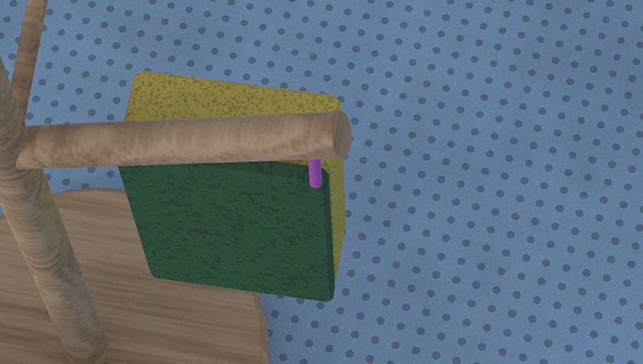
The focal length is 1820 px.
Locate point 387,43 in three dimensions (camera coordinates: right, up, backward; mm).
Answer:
(29, 60, -786)

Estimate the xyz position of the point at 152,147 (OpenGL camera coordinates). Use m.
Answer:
(-0.048, 0.010, -0.519)

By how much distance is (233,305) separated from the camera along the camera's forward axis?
723 millimetres

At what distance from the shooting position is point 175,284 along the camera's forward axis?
0.727 metres

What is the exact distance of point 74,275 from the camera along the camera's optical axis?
2.084ft

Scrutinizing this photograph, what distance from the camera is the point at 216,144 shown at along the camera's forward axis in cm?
51.0

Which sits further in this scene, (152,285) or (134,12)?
(134,12)

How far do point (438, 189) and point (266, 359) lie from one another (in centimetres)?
10.6

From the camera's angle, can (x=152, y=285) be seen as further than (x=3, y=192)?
Yes

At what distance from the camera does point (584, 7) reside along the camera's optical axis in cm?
79.2

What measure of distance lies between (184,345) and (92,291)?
0.044 metres

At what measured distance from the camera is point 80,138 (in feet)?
1.739

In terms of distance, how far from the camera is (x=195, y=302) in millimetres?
724

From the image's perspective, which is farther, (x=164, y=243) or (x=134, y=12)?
(x=134, y=12)

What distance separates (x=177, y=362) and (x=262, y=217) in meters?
0.169

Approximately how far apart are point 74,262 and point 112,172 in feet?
0.449

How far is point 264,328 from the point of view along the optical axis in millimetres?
720
